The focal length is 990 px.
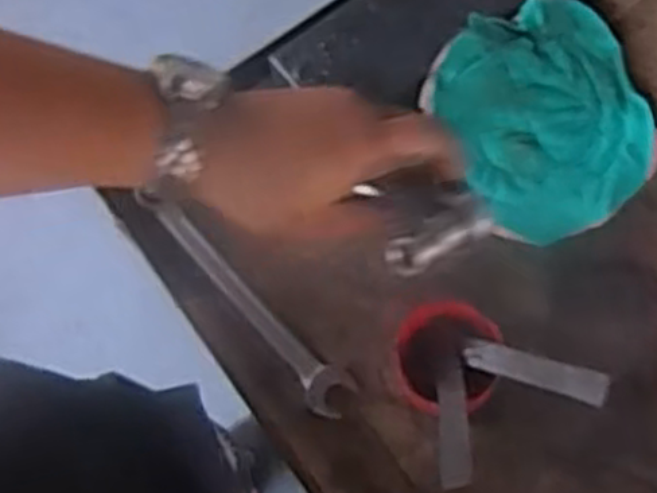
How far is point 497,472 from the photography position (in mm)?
606

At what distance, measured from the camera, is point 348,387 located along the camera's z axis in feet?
2.063

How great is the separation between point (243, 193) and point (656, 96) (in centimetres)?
34.0

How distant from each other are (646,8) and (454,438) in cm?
36.0

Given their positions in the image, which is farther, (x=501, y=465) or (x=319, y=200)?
(x=501, y=465)

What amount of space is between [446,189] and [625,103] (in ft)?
0.725

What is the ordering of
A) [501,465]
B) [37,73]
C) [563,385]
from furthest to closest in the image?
1. [501,465]
2. [563,385]
3. [37,73]

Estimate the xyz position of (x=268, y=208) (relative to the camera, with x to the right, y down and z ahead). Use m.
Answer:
(-0.030, -0.019, 0.501)

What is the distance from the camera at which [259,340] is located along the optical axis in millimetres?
636

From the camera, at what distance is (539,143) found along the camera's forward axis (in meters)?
0.664

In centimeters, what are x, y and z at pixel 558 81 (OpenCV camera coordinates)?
(15.6, -11.2, 66.0)

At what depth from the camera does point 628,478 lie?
598 millimetres

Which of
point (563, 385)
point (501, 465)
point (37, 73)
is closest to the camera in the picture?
point (37, 73)

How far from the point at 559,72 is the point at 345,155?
0.763 ft

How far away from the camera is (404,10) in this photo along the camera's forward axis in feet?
2.175

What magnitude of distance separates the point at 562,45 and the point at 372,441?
11.53 inches

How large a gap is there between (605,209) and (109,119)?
13.21 inches

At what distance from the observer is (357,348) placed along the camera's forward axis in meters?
0.638

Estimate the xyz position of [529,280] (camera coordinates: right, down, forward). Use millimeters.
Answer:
(134, 23, 649)

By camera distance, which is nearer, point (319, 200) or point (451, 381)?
point (319, 200)

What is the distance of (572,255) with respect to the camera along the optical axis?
0.651 metres

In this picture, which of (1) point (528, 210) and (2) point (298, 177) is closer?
(2) point (298, 177)

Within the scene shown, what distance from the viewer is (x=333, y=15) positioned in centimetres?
67.8
